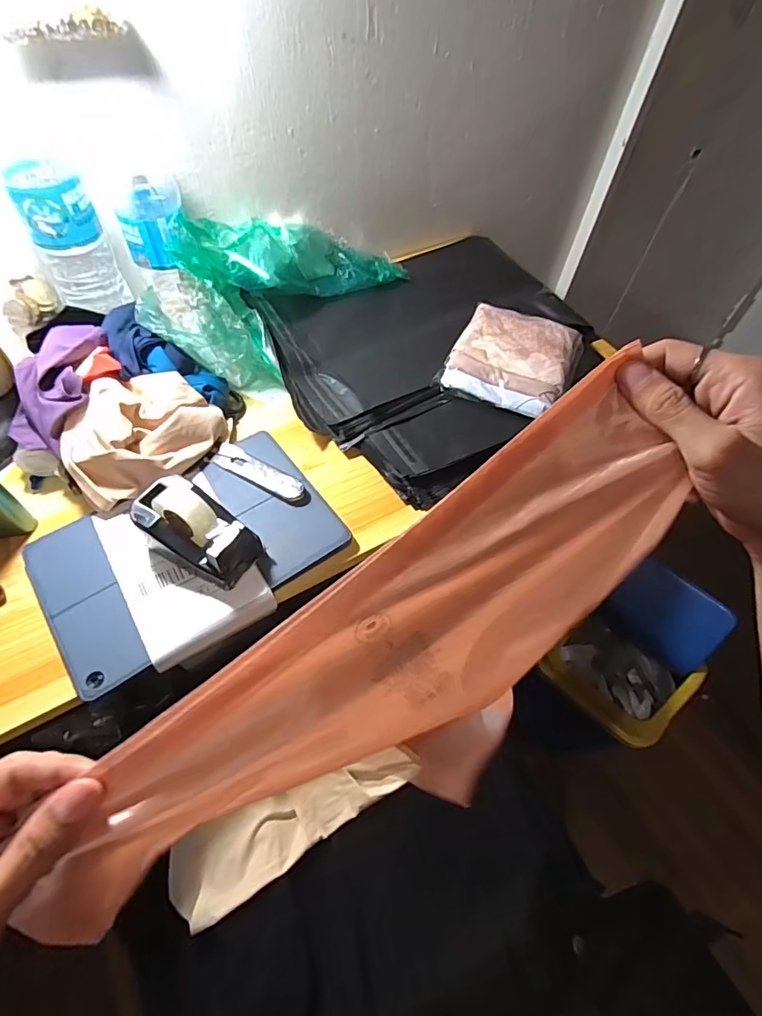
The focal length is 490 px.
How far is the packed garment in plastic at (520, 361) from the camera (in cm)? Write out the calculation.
Opposite edges: (455, 342), (570, 382)
Actual size ~ 13.8 cm
Apparent size = sqrt((570 - 455)**2 + (382 - 342)**2) = 122 px
Distance = focal length * actual size / apparent size = 490 * 13.8 / 122 = 55.4 cm
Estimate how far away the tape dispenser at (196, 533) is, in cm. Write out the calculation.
Opposite edges: (146, 489), (247, 571)
Actual size ~ 10.7 cm
Apparent size = sqrt((247 - 146)**2 + (571 - 489)**2) = 130 px
Distance = focal length * actual size / apparent size = 490 * 10.7 / 130 = 40.3 cm
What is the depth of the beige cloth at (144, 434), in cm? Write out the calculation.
Opposite edges: (72, 481), (215, 406)
Actual size ~ 14.9 cm
Apparent size = sqrt((215 - 72)**2 + (481 - 406)**2) = 161 px
Distance = focal length * actual size / apparent size = 490 * 14.9 / 161 = 45.3 cm
